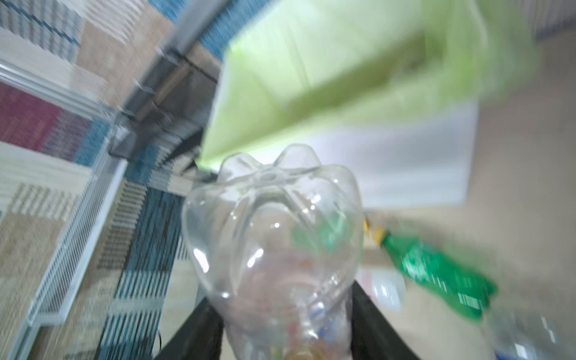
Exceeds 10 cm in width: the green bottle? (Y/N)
N
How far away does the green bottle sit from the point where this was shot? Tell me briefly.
Roughly 26.5 cm.
